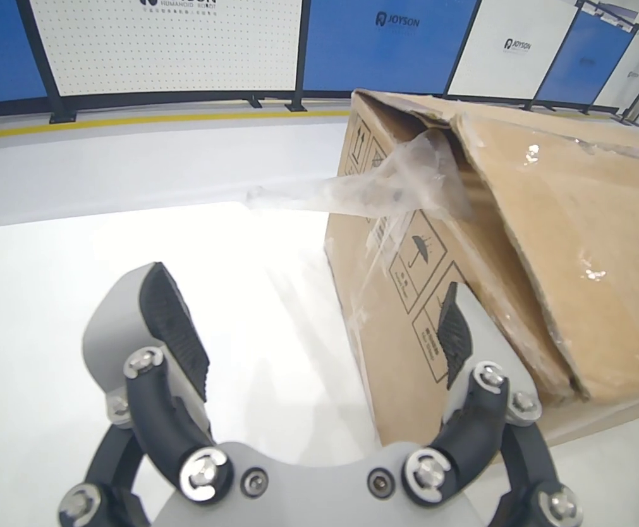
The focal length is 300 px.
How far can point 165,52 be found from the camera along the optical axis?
173.9 centimetres

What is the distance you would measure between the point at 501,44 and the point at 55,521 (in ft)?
12.132

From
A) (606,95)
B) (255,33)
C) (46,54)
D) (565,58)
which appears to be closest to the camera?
(46,54)

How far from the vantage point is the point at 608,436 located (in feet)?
0.742

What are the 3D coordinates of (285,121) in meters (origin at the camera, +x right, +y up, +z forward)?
(-0.238, 0.999, 2.116)

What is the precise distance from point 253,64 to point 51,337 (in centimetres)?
224.9

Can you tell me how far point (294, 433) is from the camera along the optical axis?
0.676 feet

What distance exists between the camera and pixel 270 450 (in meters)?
0.196

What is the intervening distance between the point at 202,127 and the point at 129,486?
213.3 cm

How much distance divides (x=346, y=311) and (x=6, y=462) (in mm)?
258

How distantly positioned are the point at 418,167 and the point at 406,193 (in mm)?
15

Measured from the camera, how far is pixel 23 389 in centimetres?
19.8

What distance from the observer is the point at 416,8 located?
7.010 ft

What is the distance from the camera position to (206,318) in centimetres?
26.0

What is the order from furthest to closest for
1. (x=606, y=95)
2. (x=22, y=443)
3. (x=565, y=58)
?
1. (x=606, y=95)
2. (x=565, y=58)
3. (x=22, y=443)

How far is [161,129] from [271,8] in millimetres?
999

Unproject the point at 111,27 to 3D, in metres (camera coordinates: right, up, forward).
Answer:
(-1.122, 1.272, 1.546)

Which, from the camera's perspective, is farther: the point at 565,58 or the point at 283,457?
the point at 565,58

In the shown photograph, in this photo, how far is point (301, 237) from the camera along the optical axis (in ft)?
1.154

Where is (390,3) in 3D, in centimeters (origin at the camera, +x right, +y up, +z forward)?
(48.7, 180.8, 204.8)

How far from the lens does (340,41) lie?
2106 mm

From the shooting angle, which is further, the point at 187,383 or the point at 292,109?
the point at 292,109

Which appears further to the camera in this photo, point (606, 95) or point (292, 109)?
point (606, 95)
